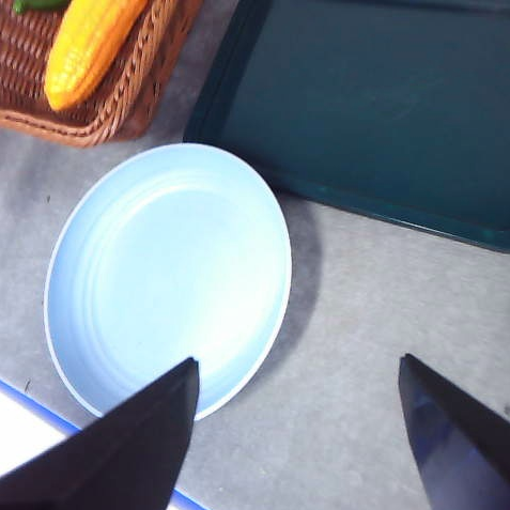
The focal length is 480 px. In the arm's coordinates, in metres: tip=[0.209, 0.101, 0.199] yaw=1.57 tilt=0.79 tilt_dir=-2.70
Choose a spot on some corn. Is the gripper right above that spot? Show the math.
Corn: pixel (95, 26)
Spot straight below the gripper: (419, 397)
Gap right in the picture ≈ -0.219 m
Gap up in the picture ≈ 0.282 m
Picture right, in the arm's axes = (cos(yaw), sin(yaw)) = (cos(1.57), sin(1.57)) = (0.001, 1.000)
Picture up, in the arm's axes = (-sin(yaw), cos(yaw)) = (-1.000, 0.001)
Move = gap right × picture right + gap up × picture up = -0.219 × (0.001, 1.000) + 0.282 × (-1.000, 0.001) = (-0.282, -0.219) m
Goal = tip + move = (0.209, 0.101) + (-0.282, -0.219) = (-0.073, -0.118) m
Distance to move = √((-0.282)² + (-0.219)²) = 0.357 m
Lined up (within 0.02 m)? 0.357 ≥ 0.02, so no
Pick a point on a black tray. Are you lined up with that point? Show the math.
Black tray: pixel (433, 117)
Spot straight below the gripper: (419, 397)
Gap right in the picture ≈ 0.024 m
Gap up in the picture ≈ 0.174 m
Picture right, in the arm's axes = (cos(yaw), sin(yaw)) = (cos(1.57), sin(1.57)) = (0.001, 1.000)
Picture up, in the arm's axes = (-sin(yaw), cos(yaw)) = (-1.000, 0.001)
Move = gap right × picture right + gap up × picture up = 0.024 × (0.001, 1.000) + 0.174 × (-1.000, 0.001) = (-0.174, 0.024) m
Goal = tip + move = (0.209, 0.101) + (-0.174, 0.024) = (0.035, 0.125) m
Distance to move = √((-0.174)² + 0.024²) = 0.176 m
Lined up (within 0.02 m)? 0.176 ≥ 0.02, so no
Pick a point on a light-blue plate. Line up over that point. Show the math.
Light-blue plate: pixel (172, 262)
Spot straight below the gripper: (419, 397)
Gap right in the picture ≈ -0.173 m
Gap up in the picture ≈ 0.099 m
Picture right, in the arm's axes = (cos(yaw), sin(yaw)) = (cos(1.57), sin(1.57)) = (0.001, 1.000)
Picture up, in the arm's axes = (-sin(yaw), cos(yaw)) = (-1.000, 0.001)
Move = gap right × picture right + gap up × picture up = -0.173 × (0.001, 1.000) + 0.099 × (-1.000, 0.001) = (-0.099, -0.173) m
Goal = tip + move = (0.209, 0.101) + (-0.099, -0.173) = (0.110, -0.072) m
Distance to move = √((-0.099)² + (-0.173)²) = 0.199 m
Lined up before the move (within 0.02 m)? 0.199 ≥ 0.02, so no
